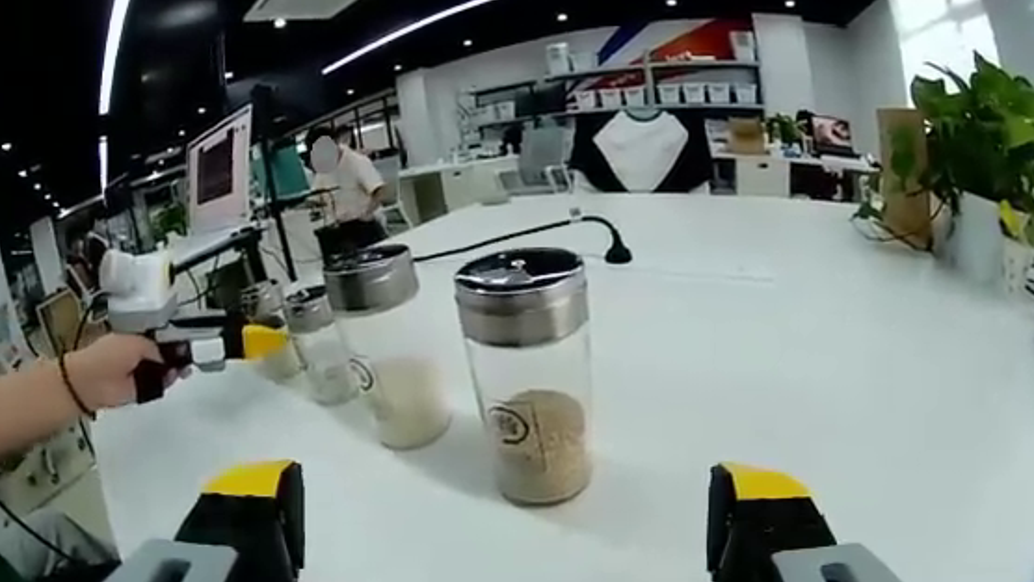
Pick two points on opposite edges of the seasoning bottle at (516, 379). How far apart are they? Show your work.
Physical span ≈ 4.8 cm
Opposite edges: (476, 386), (588, 367)
Apparent span = √((588 − 476)² + (386 − 367)²) = 114 px
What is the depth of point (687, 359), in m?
0.28
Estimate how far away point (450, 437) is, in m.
0.24
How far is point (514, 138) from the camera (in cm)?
525.9
